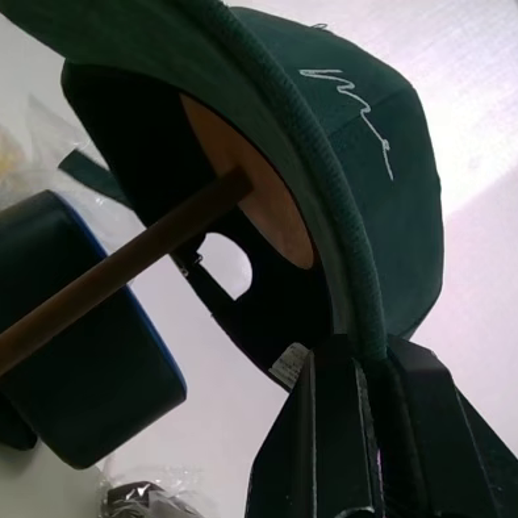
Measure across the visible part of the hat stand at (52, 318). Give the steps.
Actual span: about 1.2 cm
Endpoints: (41, 303), (61, 331)
Apparent span = sqrt((61 - 41)^2 + (331 - 303)^2) = 34 px
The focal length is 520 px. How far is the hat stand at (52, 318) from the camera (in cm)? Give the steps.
Distance from the camera = focal length * actual span / apparent span = 520 * 1.2 / 34 = 18.4 cm
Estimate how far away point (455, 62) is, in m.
0.645
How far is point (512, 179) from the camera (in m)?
0.688
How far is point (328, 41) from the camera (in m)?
0.156
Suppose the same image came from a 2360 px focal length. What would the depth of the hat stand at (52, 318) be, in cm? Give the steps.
Distance from the camera = focal length * actual span / apparent span = 2360 * 1.2 / 34 = 83.3 cm
